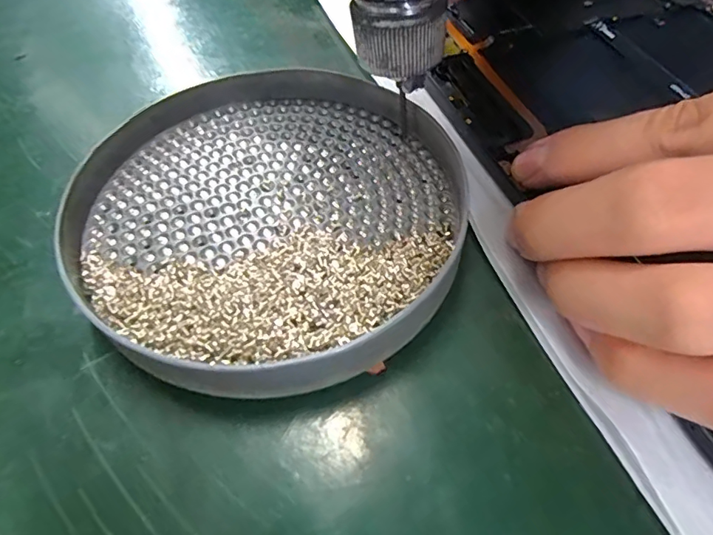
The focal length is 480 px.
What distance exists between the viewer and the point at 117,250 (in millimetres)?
144

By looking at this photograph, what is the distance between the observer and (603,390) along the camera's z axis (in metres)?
0.12

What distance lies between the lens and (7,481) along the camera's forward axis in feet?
0.37

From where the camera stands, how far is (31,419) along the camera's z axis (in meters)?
0.12

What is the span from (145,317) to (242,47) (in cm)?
14.7

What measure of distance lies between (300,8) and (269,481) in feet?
0.72

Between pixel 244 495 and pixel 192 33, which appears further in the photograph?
pixel 192 33

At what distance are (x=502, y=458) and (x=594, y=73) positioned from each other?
0.562 ft

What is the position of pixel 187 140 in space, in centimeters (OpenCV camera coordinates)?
(-5.9, -4.5, 17.2)

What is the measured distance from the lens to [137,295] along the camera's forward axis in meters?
0.13

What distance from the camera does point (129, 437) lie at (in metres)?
0.12

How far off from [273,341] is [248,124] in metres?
0.09

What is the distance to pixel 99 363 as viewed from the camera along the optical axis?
131 mm

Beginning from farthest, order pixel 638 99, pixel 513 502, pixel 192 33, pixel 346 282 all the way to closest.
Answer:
pixel 192 33 > pixel 638 99 > pixel 346 282 > pixel 513 502

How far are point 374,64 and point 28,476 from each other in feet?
0.44

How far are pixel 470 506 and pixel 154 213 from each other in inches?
4.73

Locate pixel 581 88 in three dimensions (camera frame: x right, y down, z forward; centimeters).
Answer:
(9.7, -7.7, 20.4)

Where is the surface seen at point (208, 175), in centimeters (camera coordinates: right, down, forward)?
(-4.8, -3.0, 16.1)

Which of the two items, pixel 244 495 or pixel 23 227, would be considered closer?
pixel 244 495

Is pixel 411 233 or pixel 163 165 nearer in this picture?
pixel 411 233

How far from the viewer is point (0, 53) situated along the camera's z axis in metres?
0.22

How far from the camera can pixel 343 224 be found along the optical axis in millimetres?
147

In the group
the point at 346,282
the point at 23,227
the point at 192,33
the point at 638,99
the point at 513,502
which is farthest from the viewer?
the point at 192,33
